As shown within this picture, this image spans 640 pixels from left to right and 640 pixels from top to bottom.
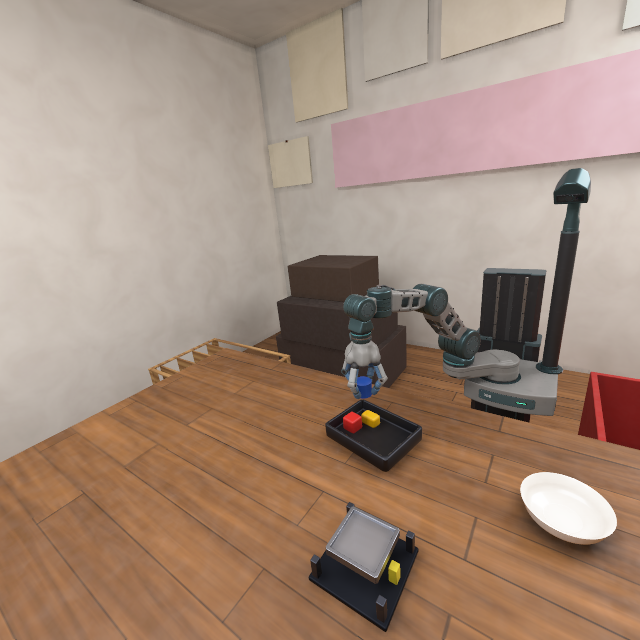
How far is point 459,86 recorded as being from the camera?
262.9cm

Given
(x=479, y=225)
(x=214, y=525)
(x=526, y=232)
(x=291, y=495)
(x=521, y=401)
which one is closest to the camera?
(x=214, y=525)

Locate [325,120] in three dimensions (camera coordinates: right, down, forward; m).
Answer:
(0.054, -1.972, 3.329)

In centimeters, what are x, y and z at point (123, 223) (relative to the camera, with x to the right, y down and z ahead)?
(-154.6, -75.9, 265.0)

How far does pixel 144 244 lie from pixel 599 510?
3112 millimetres

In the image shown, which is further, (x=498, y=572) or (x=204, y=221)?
(x=204, y=221)

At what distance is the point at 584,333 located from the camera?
8.876 ft

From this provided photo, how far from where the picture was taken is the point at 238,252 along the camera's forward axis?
3641 millimetres

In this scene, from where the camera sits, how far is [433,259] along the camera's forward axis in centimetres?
318.5

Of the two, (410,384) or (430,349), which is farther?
(430,349)

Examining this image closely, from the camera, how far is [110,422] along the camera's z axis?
1354 millimetres

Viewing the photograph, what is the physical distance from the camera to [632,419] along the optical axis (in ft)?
6.202

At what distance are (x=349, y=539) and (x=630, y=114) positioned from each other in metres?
2.941

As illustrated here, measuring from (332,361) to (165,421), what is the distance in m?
1.633

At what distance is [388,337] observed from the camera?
281.8 cm

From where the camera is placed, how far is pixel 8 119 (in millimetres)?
2044

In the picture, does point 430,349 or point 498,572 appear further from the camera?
point 430,349

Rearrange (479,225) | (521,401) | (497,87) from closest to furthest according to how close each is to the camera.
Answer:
(521,401), (497,87), (479,225)

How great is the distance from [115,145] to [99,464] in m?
2.424

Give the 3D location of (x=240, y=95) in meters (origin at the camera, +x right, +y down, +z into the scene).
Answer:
(-0.807, -2.279, 3.419)

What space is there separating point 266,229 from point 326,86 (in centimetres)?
154.0

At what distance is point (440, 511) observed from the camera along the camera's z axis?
84.6 cm

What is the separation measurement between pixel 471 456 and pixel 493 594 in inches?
15.07
